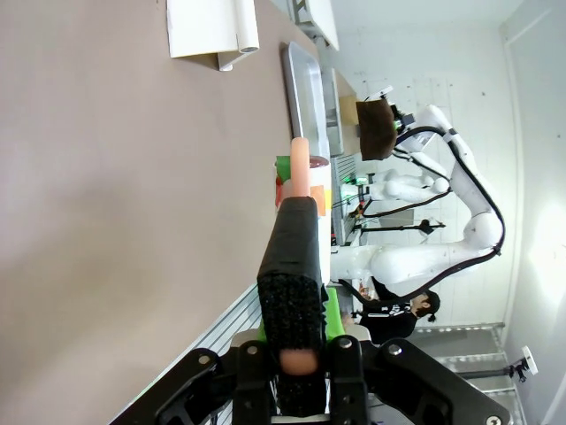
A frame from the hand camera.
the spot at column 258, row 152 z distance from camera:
22.7 inches
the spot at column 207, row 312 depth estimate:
16.2 inches
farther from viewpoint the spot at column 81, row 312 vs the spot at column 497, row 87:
the spot at column 497, row 87
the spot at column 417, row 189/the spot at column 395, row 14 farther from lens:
the spot at column 395, row 14
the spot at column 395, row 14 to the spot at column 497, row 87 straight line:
63.5 inches
